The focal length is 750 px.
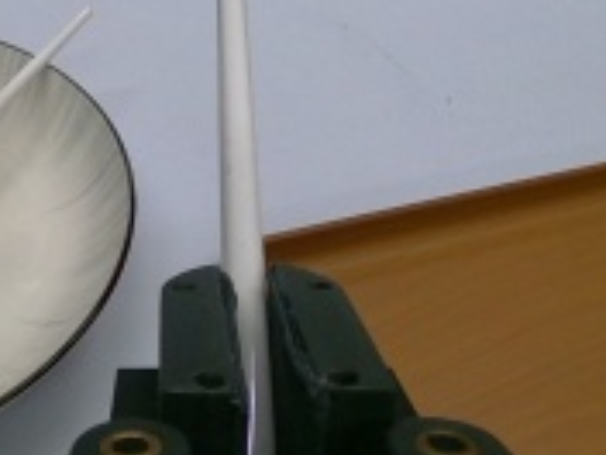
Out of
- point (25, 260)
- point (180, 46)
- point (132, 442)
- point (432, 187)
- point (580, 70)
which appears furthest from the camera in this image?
point (580, 70)

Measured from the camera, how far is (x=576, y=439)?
0.221 metres

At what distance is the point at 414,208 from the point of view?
25.9 centimetres

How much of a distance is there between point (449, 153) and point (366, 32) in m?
0.086

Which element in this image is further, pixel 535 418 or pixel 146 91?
pixel 146 91

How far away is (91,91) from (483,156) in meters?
0.156

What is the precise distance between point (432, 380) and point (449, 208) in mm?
67

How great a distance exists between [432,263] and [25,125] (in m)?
0.144

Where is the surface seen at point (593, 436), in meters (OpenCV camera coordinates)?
(0.080, 0.059, 0.223)

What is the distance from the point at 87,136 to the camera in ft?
0.773

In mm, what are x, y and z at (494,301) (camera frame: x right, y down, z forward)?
(59, 24, 252)

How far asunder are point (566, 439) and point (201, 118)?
168mm

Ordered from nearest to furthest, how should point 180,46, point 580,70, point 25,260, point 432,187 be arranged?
1. point 25,260
2. point 432,187
3. point 180,46
4. point 580,70

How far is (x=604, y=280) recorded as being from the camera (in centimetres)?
27.0

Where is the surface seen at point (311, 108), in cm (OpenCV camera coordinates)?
(0.2, -4.7, 31.1)

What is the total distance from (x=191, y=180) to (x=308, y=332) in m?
0.189

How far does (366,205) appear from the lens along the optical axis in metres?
0.277

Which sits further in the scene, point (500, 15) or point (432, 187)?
point (500, 15)

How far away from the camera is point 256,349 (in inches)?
3.70

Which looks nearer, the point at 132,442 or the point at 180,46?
the point at 132,442

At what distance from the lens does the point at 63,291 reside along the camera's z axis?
20.6 centimetres

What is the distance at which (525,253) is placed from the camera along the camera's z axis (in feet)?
0.889

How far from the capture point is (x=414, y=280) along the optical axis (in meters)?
0.252
